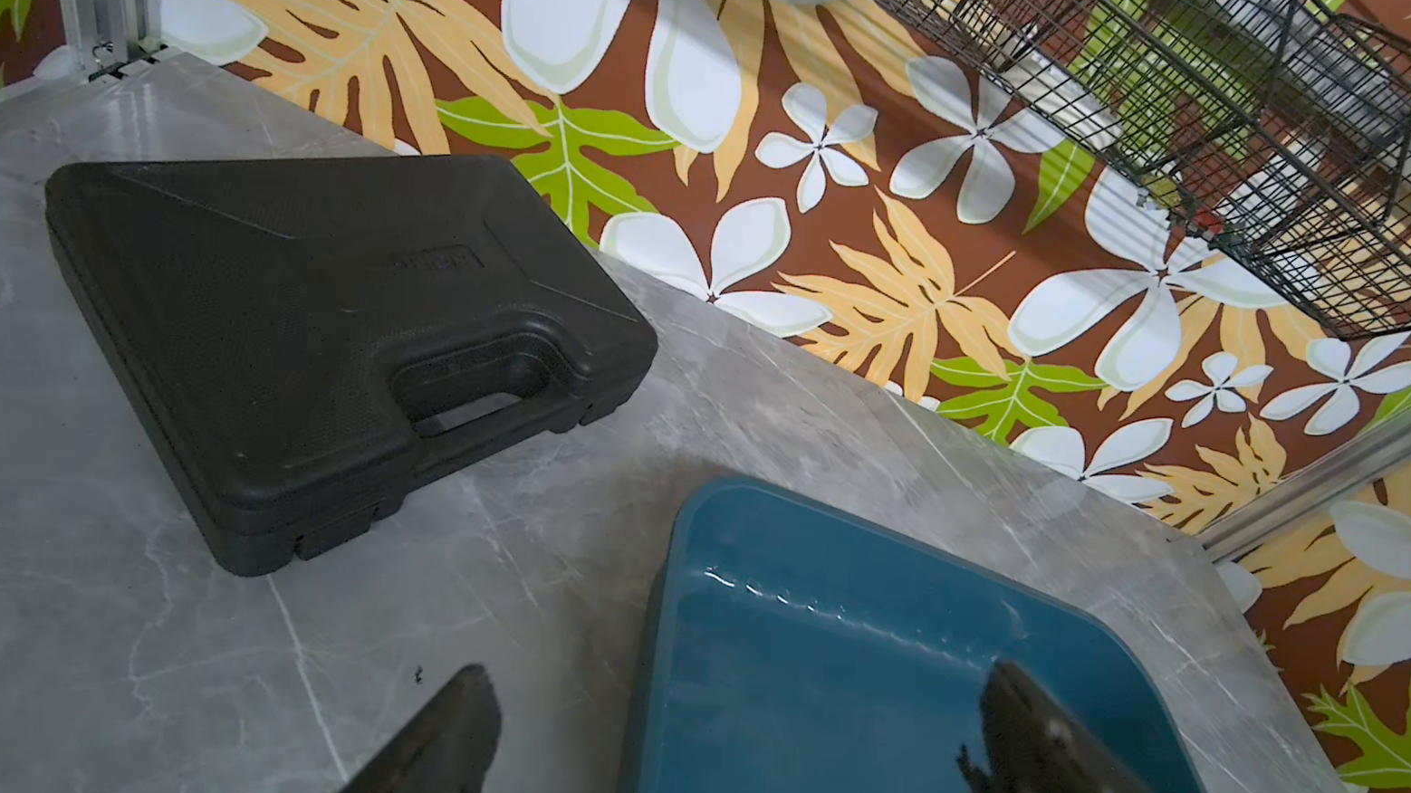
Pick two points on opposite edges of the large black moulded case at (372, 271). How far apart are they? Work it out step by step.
Actual size: about 22.7 cm
Endpoints: (126, 392), (535, 193)
Size in the image = sqrt((535 - 126)^2 + (392 - 193)^2) = 455 px
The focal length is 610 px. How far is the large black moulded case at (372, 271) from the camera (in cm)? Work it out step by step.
Depth = focal length * actual size / size in the image = 610 * 22.7 / 455 = 30.4 cm
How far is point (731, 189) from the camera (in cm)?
52.3
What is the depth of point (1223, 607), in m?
0.683
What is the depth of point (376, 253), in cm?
31.4
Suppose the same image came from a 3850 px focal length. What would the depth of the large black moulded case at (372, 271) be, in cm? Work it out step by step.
Depth = focal length * actual size / size in the image = 3850 * 22.7 / 455 = 192.1 cm
